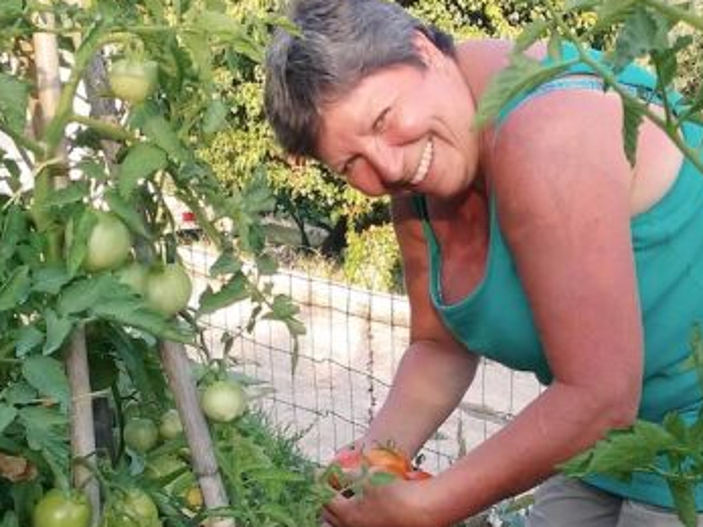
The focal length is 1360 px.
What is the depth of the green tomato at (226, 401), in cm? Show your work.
Opposite edges: (200, 401), (247, 401)
Physical size ≈ 5.2 cm
Size in pixels = 247 - 200 = 47 px
Depth = focal length × physical size / size in pixels = 1360 × 5.2 / 47 = 150.5 cm
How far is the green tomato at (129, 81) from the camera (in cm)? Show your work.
Opposite edges: (108, 81), (155, 81)
Physical size ≈ 4.6 cm
Size in pixels = 155 - 108 = 47 px
Depth = focal length × physical size / size in pixels = 1360 × 4.6 / 47 = 133.1 cm
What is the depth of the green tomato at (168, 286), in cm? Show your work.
Opposite edges: (168, 263), (168, 316)
Physical size ≈ 5.4 cm
Size in pixels = 316 - 263 = 53 px
Depth = focal length × physical size / size in pixels = 1360 × 5.4 / 53 = 138.6 cm
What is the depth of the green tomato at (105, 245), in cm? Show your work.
Opposite edges: (108, 212), (108, 269)
Physical size ≈ 5.5 cm
Size in pixels = 269 - 212 = 57 px
Depth = focal length × physical size / size in pixels = 1360 × 5.5 / 57 = 131.2 cm
